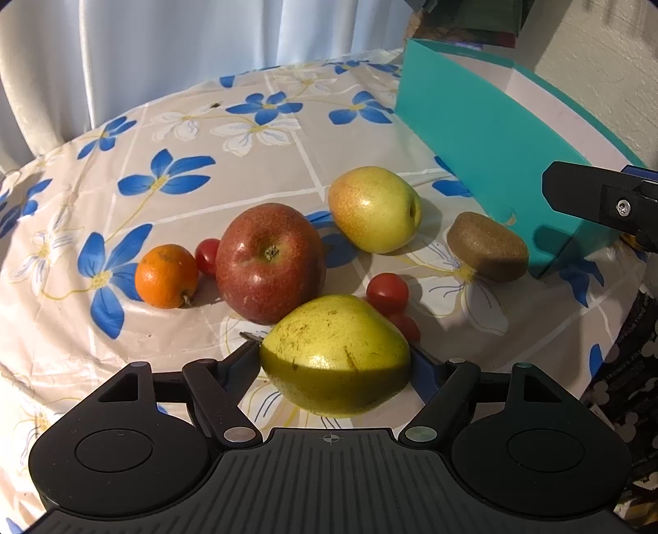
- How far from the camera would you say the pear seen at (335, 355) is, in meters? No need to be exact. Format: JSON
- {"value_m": 0.11}
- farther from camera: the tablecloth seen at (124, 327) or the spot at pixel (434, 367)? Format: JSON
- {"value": "tablecloth seen at (124, 327)"}
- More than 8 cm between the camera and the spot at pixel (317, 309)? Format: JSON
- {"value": true}
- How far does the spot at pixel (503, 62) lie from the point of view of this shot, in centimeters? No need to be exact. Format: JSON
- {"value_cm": 33}
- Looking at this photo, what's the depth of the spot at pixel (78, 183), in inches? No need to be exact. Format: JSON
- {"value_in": 10}
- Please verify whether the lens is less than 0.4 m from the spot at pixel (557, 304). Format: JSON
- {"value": true}
